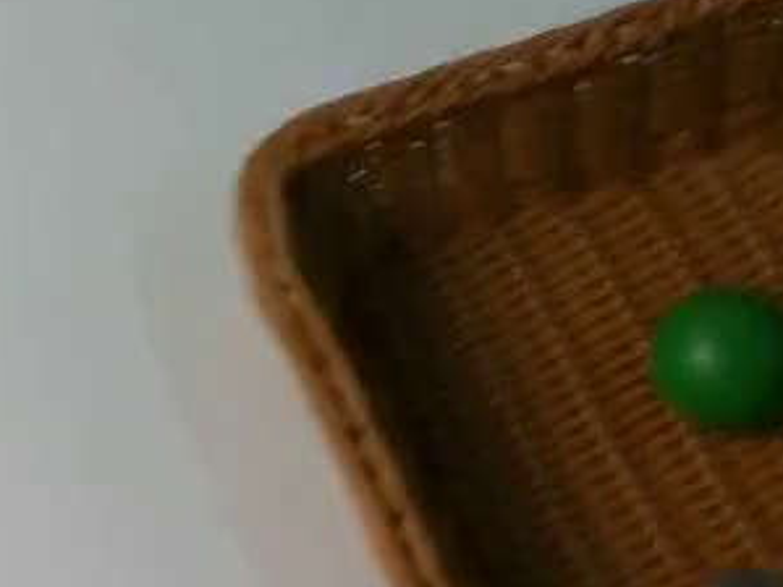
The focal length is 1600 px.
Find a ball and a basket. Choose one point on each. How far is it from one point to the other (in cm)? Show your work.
Ball: pixel (726, 357), depth ≈ 47.2 cm
Basket: pixel (407, 431), depth ≈ 49.0 cm
Gap in the image plane ≈ 9.4 cm
Depth gap = 49.0 - 47.2 = 1.8 cm
Total distance = √(gap in the image plane² + depth gap²) = √(9.4² + 1.8²) = 9.6 cm
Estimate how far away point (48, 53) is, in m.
0.56
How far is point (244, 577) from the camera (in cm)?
48.1
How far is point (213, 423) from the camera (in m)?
0.50
